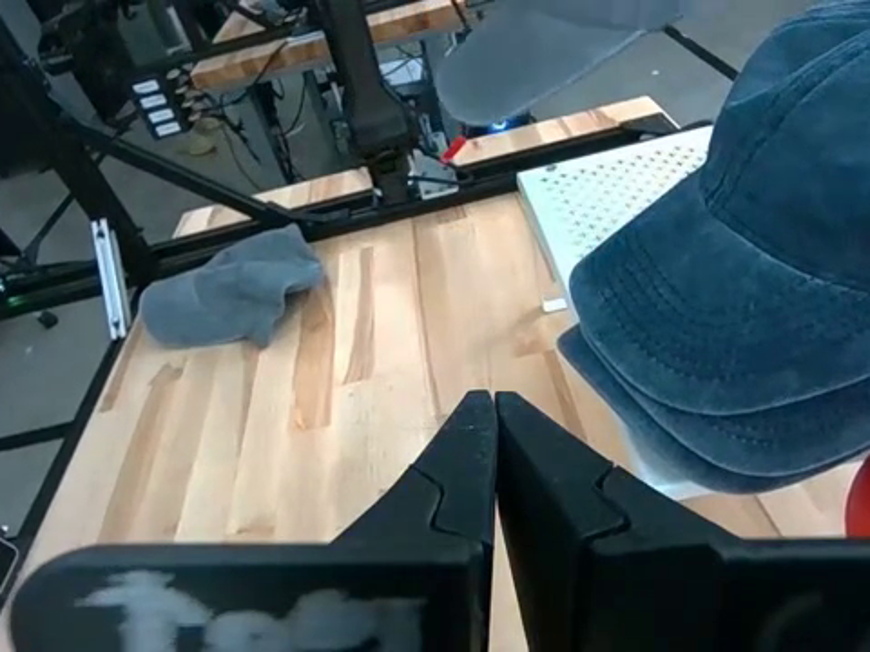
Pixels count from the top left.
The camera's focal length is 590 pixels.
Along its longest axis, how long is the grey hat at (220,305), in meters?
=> 0.21 meters.
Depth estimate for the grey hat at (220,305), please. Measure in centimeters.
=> 68 centimeters.
